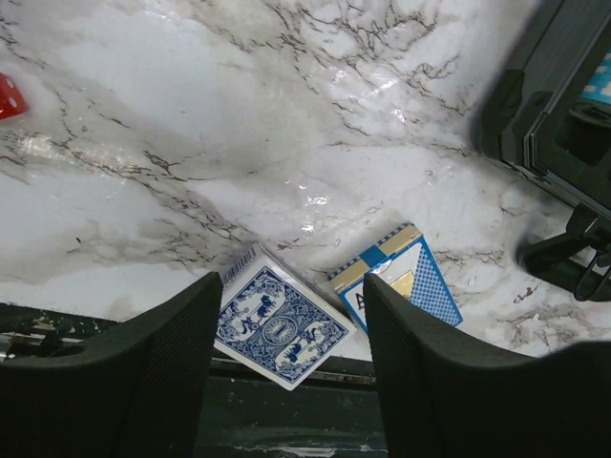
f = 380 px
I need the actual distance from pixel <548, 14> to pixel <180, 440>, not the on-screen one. 11 in
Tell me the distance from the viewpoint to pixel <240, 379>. 11 in
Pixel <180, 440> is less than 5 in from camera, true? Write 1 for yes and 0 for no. 1
